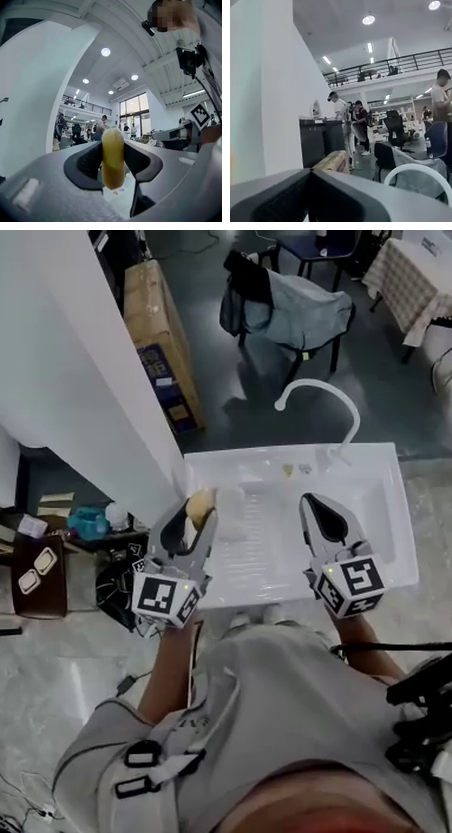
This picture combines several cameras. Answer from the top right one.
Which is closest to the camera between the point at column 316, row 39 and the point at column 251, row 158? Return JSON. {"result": "point at column 251, row 158"}
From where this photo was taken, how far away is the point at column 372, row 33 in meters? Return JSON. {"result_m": 6.16}
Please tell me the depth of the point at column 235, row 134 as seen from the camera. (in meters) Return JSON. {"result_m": 0.42}
